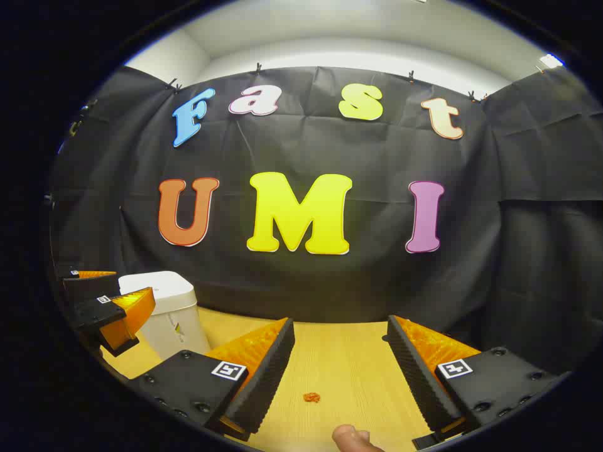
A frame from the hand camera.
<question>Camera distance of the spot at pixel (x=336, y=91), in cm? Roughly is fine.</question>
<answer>The spot at pixel (x=336, y=91) sits about 75 cm away.</answer>
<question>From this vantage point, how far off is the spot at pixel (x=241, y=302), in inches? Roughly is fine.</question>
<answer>I'd say 29 in.</answer>
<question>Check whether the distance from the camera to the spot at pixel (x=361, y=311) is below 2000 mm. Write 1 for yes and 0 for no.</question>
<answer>1</answer>
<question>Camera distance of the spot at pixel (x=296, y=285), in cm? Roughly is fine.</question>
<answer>Maybe 70 cm.</answer>
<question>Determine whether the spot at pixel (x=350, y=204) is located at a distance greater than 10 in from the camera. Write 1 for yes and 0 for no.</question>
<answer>1</answer>
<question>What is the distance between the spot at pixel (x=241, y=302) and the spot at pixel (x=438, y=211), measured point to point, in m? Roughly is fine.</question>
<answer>Close to 0.86 m.</answer>
